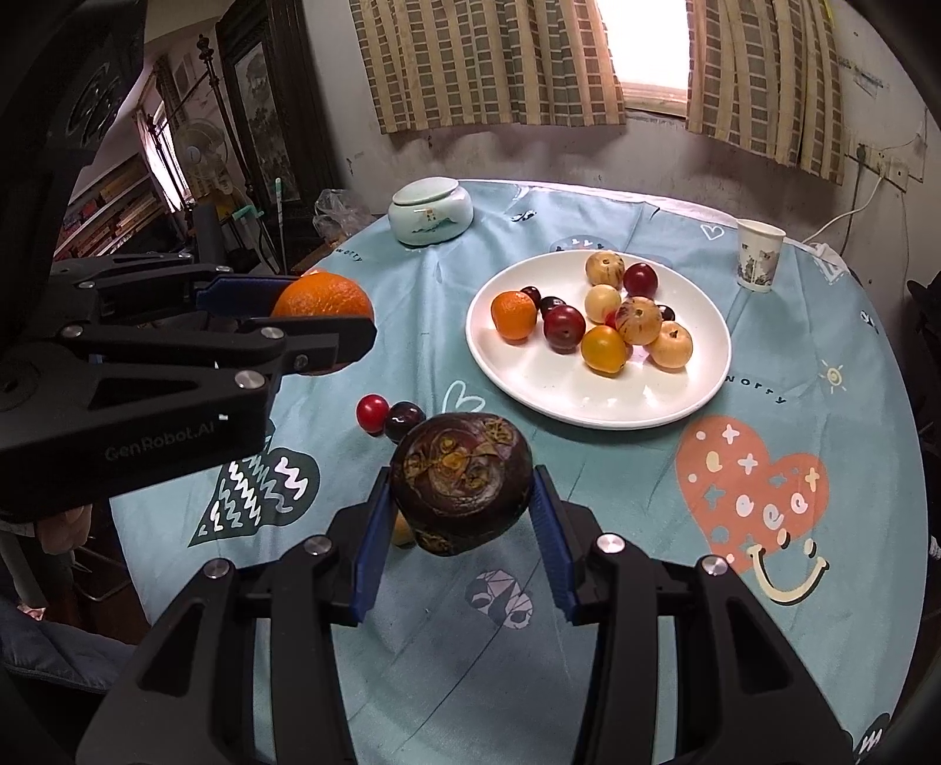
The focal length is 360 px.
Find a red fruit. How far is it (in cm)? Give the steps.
Location: (374, 407)
Edge pixels: (365, 431), (377, 395)
Apparent span = √((377 − 365)² + (431 − 395)²) = 38 px
Physical span ≈ 3.3 cm
Depth = focal length × physical span ÷ apparent span = 360 × 3.3 ÷ 38 = 31.3 cm
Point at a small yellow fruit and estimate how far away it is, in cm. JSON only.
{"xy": [603, 298], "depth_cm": 32.4}
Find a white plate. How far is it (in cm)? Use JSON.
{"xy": [553, 383], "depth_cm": 30.1}
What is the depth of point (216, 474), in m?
0.301
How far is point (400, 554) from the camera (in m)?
0.231
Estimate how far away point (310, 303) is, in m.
0.125
